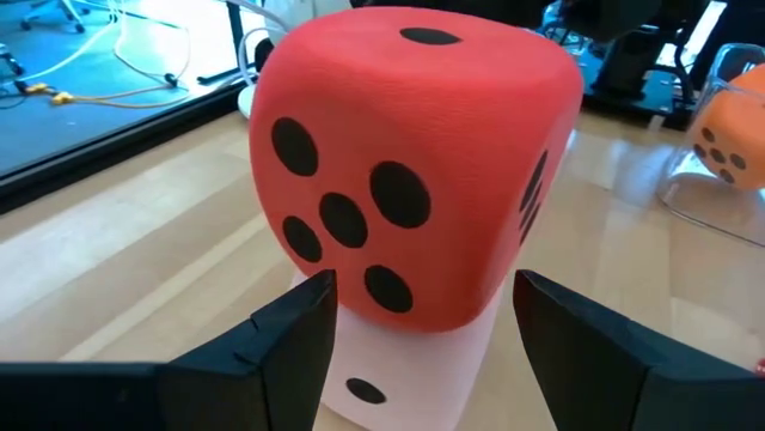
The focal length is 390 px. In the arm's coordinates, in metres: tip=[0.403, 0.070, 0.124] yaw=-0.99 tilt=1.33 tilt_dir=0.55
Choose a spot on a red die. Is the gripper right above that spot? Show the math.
Red die: pixel (415, 108)
Going straight down, the gripper lands at: (421, 287)
Gap right in the image ≈ -0.011 m
Gap up in the image ≈ 0.002 m
Image right, in the arm's axes = (cos(yaw), sin(yaw)) = (cos(-0.99), sin(-0.99)) = (0.549, -0.836)
Image up, in the arm's axes = (-sin(yaw), cos(yaw)) = (0.836, 0.549)
Move = gap right × image right + gap up × image up = -0.011 × (0.549, -0.836) + 0.002 × (0.836, 0.549) = (-0.004, 0.010) m
Target = tip + move = (0.403, 0.070) + (-0.004, 0.010) = (0.399, 0.080) m
Distance to move = √((-0.004)² + 0.010²) = 0.011 m
Lined up (within 0.02 m)? 0.011 < 0.02, so yes
